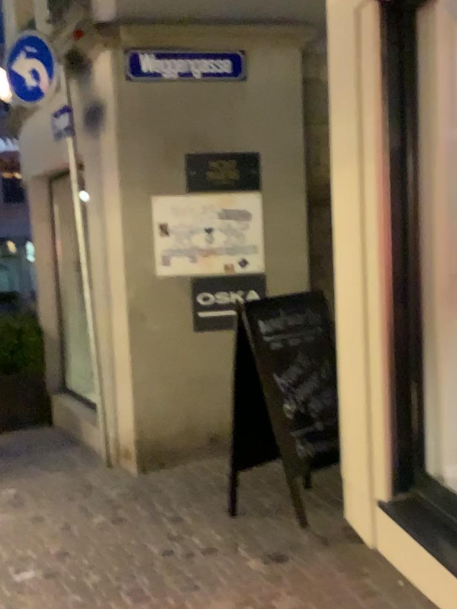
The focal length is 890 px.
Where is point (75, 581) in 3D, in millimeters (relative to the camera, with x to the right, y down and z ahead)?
(-723, 1307, 4187)

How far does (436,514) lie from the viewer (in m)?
3.68

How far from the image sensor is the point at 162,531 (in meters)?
4.90

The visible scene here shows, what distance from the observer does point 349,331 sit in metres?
4.36

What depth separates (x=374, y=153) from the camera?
4.01 meters

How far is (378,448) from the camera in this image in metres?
4.12

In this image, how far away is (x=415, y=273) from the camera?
13.2 ft

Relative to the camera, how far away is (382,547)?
3.88 metres

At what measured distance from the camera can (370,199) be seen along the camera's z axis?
4.04 meters

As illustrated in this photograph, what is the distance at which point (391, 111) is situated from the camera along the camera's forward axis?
398 cm
